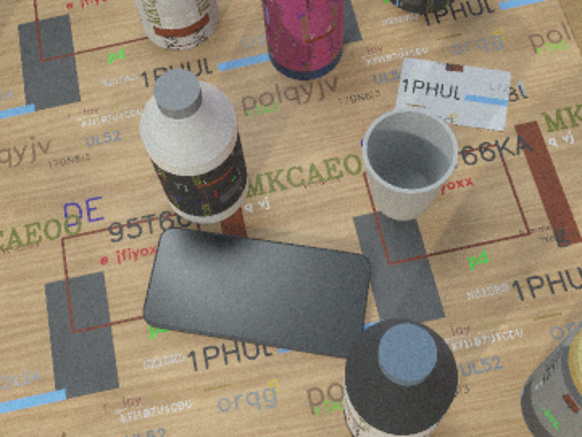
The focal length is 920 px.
In the actual world, pixel column 226, row 87 is how far from the phone at pixel column 258, row 291? I need it in meters. No need to be exact. Answer: ~0.18 meters
Compared with pixel column 268, row 374, is the bottle at pixel column 397, row 386 closer to the camera? Reply YES or NO. Answer: YES
Which lies at a shorter distance from the camera: pixel column 178, row 160 or pixel column 352, row 91? Answer: Pixel column 178, row 160
Work out how far the bottle at pixel column 397, row 386 is from pixel column 500, row 5. I need it in meters. No need to be exact. Answer: ~0.39 meters
the camera and the phone at pixel column 258, row 291 less than 0.3 meters apart? Reply YES or NO. Answer: NO
How far does pixel column 191, row 323 lie from the point of view of this shot? I need it in meters. No need to be exact. Answer: ~0.68 meters
